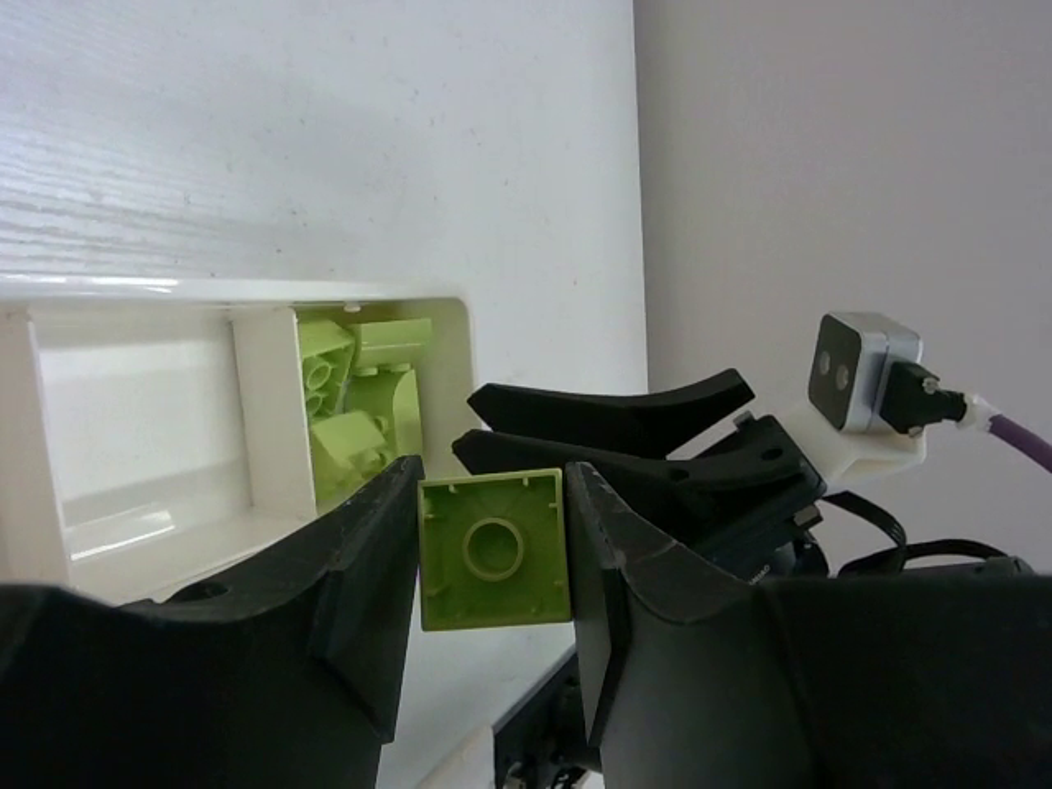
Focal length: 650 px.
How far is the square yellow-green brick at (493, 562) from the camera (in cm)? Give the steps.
Actual size ≈ 3.1 cm
Edge pixels: (489, 475), (496, 624)
Size in pixels = √((496 - 489)² + (624 - 475)²) = 149 px
Distance from the camera = focal length × actual size / size in pixels = 650 × 3.1 / 149 = 13.5 cm
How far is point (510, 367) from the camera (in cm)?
45.4
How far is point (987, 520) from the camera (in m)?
0.610
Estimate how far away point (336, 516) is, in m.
0.105
